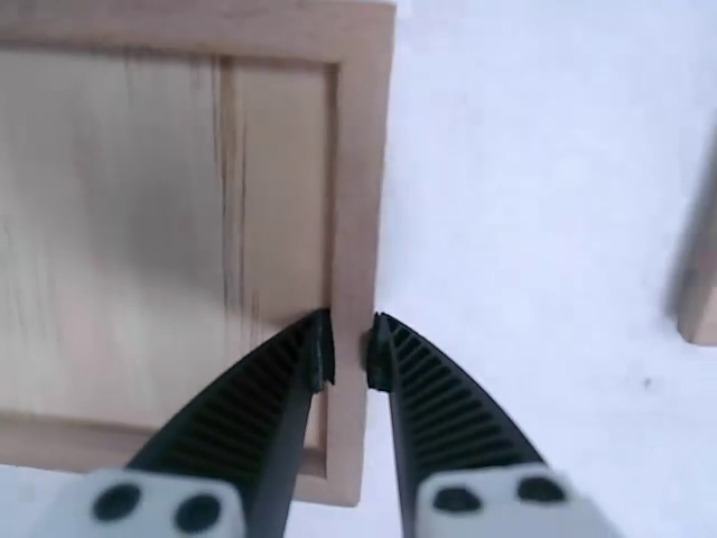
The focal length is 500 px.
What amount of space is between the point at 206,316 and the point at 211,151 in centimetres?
4.9

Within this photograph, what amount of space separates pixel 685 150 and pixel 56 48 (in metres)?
0.16

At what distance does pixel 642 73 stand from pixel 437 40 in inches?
2.06

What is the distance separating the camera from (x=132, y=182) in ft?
0.44

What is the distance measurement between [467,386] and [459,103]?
0.07 meters

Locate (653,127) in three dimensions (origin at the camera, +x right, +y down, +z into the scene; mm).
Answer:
(74, -37, 133)

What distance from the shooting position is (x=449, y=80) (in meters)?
0.13

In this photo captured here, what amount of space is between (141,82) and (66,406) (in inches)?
4.32

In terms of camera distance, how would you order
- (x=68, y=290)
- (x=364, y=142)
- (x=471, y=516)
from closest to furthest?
(x=471, y=516) → (x=364, y=142) → (x=68, y=290)

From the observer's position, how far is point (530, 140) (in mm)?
136

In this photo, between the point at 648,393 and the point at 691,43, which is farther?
the point at 648,393

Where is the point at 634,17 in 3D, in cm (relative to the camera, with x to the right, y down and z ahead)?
(6.4, -6.1, 12.2)

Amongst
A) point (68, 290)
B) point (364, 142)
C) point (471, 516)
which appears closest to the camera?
point (471, 516)

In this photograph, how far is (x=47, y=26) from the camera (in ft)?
0.38

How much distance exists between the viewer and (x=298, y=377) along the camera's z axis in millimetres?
111

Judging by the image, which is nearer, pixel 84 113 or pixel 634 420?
pixel 84 113

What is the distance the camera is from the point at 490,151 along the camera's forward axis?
0.14m

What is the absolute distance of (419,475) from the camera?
0.276 feet

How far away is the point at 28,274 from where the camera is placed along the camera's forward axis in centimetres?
14.9

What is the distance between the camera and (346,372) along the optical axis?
0.466 feet

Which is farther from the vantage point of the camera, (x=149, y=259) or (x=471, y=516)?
(x=149, y=259)

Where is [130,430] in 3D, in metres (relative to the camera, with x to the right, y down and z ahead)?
(-0.080, 0.054, 0.169)

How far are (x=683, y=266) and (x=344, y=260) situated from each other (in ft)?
0.33
